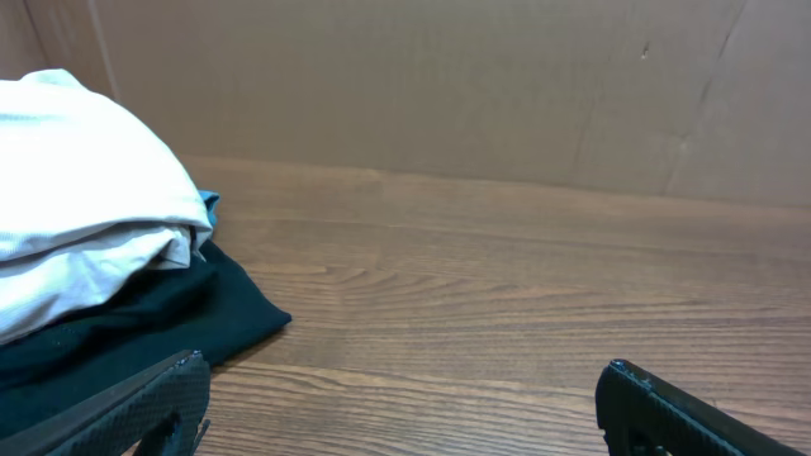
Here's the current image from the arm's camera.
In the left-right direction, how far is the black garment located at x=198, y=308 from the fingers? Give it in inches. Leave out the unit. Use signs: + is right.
-5.8
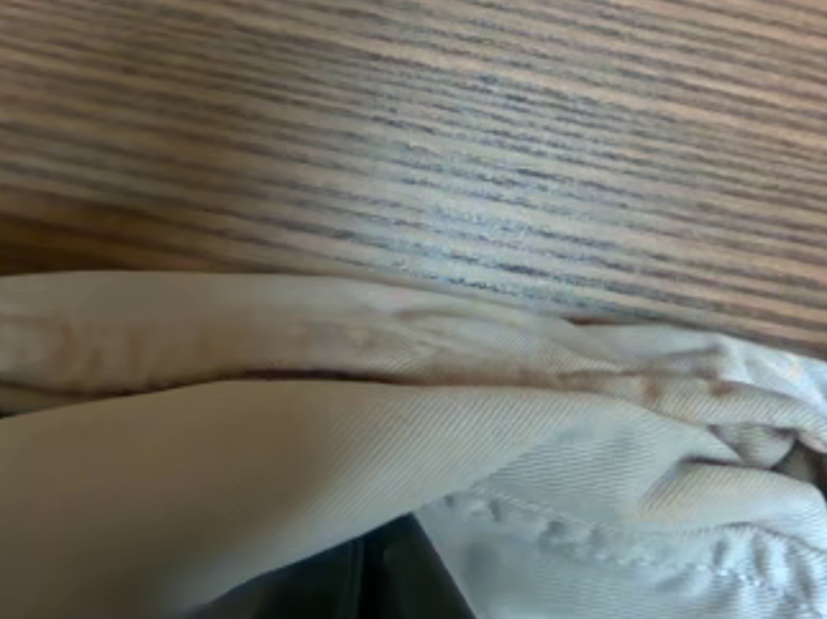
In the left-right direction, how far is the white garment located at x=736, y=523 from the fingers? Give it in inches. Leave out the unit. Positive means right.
2.4
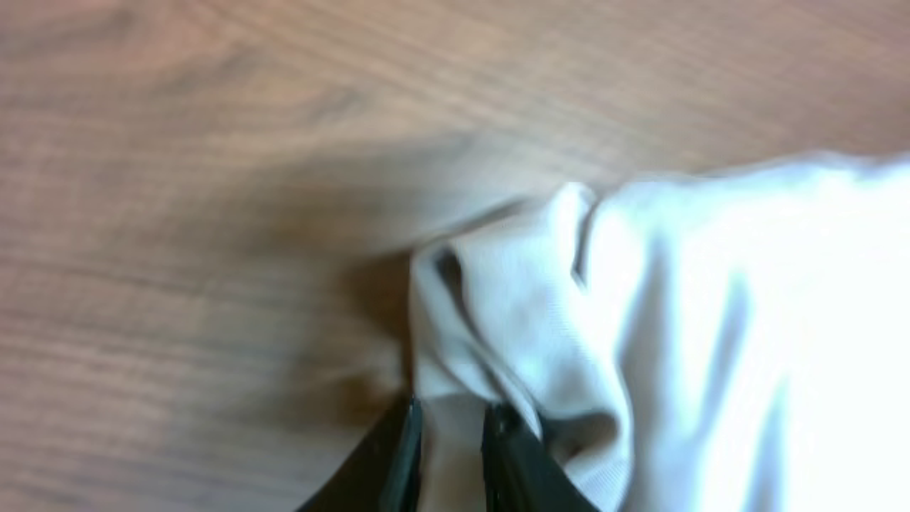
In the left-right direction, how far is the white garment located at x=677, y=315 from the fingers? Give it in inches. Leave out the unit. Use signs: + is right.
2.5
